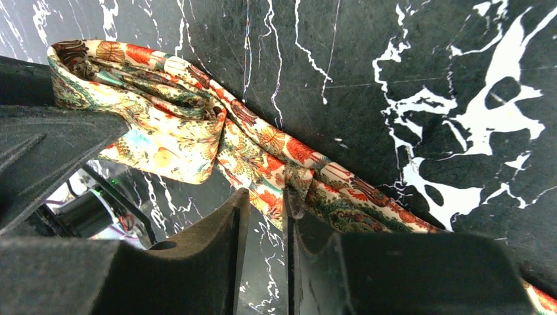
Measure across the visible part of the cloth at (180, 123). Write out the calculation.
True size ≈ 17.2 cm
Edge pixels: (52, 73), (416, 216)
Size in the image = √((416 - 52)² + (216 - 73)²) = 391 px
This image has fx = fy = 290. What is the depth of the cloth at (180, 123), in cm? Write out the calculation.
Distance from the camera = focal length × true size / size in the image = 290 × 17.2 / 391 = 12.8 cm
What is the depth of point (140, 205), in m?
0.364
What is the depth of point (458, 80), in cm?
8.5
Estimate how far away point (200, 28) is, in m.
0.139
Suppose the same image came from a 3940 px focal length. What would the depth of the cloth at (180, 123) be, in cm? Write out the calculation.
Distance from the camera = focal length × true size / size in the image = 3940 × 17.2 / 391 = 173.3 cm
